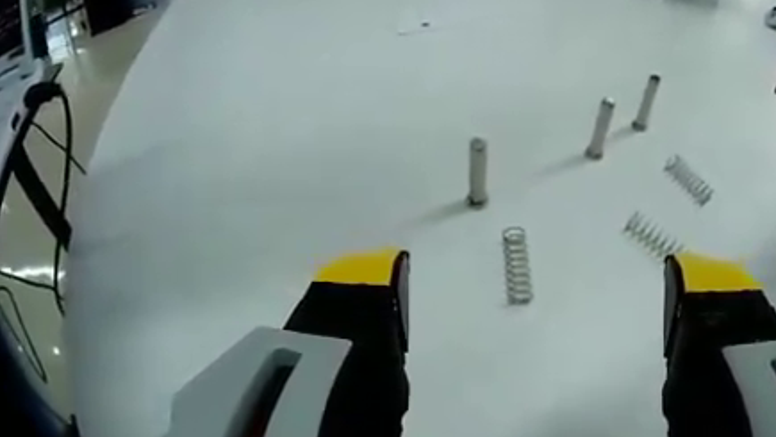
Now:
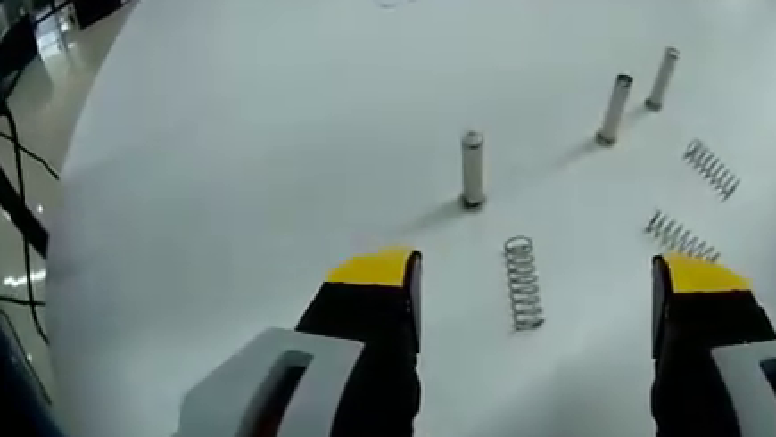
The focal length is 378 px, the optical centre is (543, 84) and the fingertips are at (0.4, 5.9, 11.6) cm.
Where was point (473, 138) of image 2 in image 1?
[478, 143]
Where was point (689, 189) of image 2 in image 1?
[668, 197]
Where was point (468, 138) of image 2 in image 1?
[474, 142]
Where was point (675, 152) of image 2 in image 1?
[656, 166]
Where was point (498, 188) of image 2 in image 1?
[499, 190]
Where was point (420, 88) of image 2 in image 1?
[430, 105]
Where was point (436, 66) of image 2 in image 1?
[444, 87]
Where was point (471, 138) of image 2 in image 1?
[477, 143]
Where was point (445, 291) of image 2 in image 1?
[445, 282]
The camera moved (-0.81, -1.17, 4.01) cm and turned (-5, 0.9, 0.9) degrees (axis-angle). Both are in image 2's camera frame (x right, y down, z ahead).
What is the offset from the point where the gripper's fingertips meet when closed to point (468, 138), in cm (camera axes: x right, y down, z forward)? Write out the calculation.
Same point in image 1: (474, 142)
Lens distortion: small
Corrected for the turn = (474, 142) rotated by (5, -0.9, -0.9) degrees = (469, 110)
Shift in y = 110 - 138 = -28 px
Pixels from centre = 110 - 84 = 26 px
Depth = (focal length * move down - pixels from centre * move ahead) / shift = (378 * (-1.17) - 26 * 4.01) / (-28) = (-442.26 - 104.26) / (-28) = -546.52 / (-28) = 19.5 cm
Right of the camera = (x - centre x) * depth / focal length = (468 - 543) * 19.5 / 378 = -3.9 cm
Down from the camera = (y - centre y) * depth / focal length = (138 - 84) * 19.5 / 378 = 2.8 cm
From the fingertips = (right, down, depth) - fingertips = (-3.9, 2.8, 19.5) - (0.4, 5.9, 11.6) = (-4.3, -3.1, 7.9) cm
If I closed now, would that point be between the fingertips? no
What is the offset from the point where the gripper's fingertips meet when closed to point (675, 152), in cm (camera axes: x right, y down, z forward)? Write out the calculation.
Same point in image 1: (656, 166)
Lens distortion: small
Corrected for the turn = (656, 166) rotated by (5, -0.9, -0.9) degrees = (649, 130)
Shift in x = 649 - 675 = -26 px
Pixels from centre = 649 - 543 = 106 px
Depth = (focal length * move right - pixels from centre * move ahead) / shift = (378 * (-0.81) - 106 * 4.01) / (-26) = (-306.18 - 425.06) / (-26) = -731.24 / (-26) = 28.1 cm
Right of the camera ~ 10.4 cm
Down from the camera ~ 5.4 cm
From the fingertips = (right, down, depth) - fingertips = (10.4, 5.4, 28.1) - (0.4, 5.9, 11.6) = (10.0, -0.5, 16.5) cm
If I closed now, would that point be between the fingertips? no
